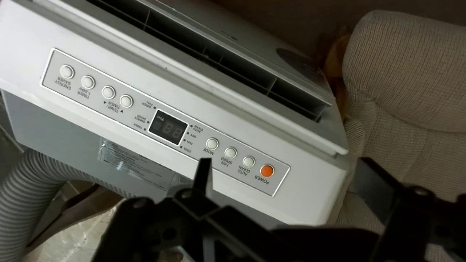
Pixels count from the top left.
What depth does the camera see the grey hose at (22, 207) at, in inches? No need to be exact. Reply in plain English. In this image, the depth of the grey hose at (22, 207) is roughly 27 inches.
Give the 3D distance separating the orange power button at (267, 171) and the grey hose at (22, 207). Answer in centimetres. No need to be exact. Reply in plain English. Measured point to point, the orange power button at (267, 171) and the grey hose at (22, 207) are 71 centimetres apart.
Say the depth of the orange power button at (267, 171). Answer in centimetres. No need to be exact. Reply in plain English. Along the camera's viewing axis, the orange power button at (267, 171) is 34 centimetres out.
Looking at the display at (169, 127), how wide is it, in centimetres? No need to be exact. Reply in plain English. To fit around the display at (169, 127), the fingers should spread 4 centimetres.
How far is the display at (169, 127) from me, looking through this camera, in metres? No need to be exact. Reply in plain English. The display at (169, 127) is at a depth of 0.32 metres.
